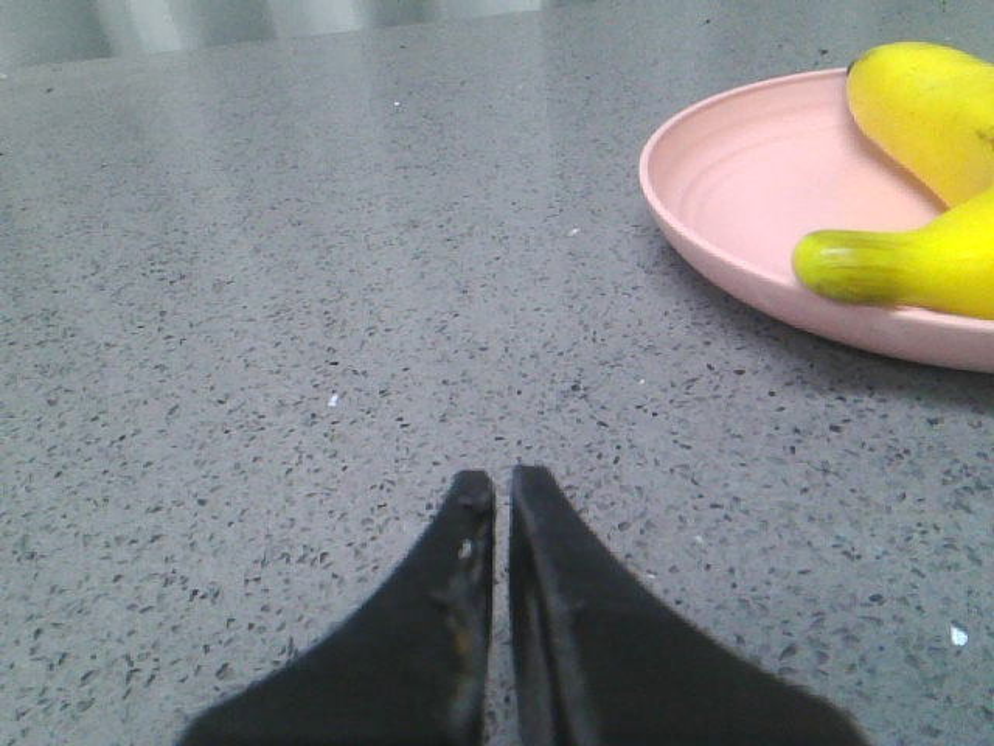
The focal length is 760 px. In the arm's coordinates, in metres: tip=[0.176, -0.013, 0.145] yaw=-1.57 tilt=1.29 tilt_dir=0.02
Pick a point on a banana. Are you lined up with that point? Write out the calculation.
Banana: at (917, 255)
Spot straight below the gripper: (502, 703)
Error right in the picture ≈ 0.096 m
Error up in the picture ≈ 0.079 m
Picture right, in the arm's axes = (cos(yaw), sin(yaw)) = (cos(-1.57), sin(-1.57)) = (0.001, -1.000)
Picture up, in the arm's axes = (-sin(yaw), cos(yaw)) = (1.000, 0.001)
Move = error right × picture right + error up × picture up = 0.096 × (0.001, -1.000) + 0.079 × (1.000, 0.001) = (0.079, -0.096) m
New position = tip + move = (0.176, -0.013) + (0.079, -0.096) = (0.255, -0.109) m
Length of the move = √(0.079² + (-0.096)²) = 0.124 m
Lined up (within 0.02 m)? 0.124 ≥ 0.02, so no
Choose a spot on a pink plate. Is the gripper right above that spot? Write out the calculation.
Pink plate: at (744, 187)
Spot straight below the gripper: (502, 703)
Error right in the picture ≈ 0.095 m
Error up in the picture ≈ 0.202 m
Picture right, in the arm's axes = (cos(yaw), sin(yaw)) = (cos(-1.57), sin(-1.57)) = (0.001, -1.000)
Picture up, in the arm's axes = (-sin(yaw), cos(yaw)) = (1.000, 0.001)
Move = error right × picture right + error up × picture up = 0.095 × (0.001, -1.000) + 0.202 × (1.000, 0.001) = (0.202, -0.095) m
New position = tip + move = (0.176, -0.013) + (0.202, -0.095) = (0.378, -0.108) m
Length of the move = √(0.202² + (-0.095)²) = 0.223 m
Lined up (within 0.02 m)? 0.223 ≥ 0.02, so no
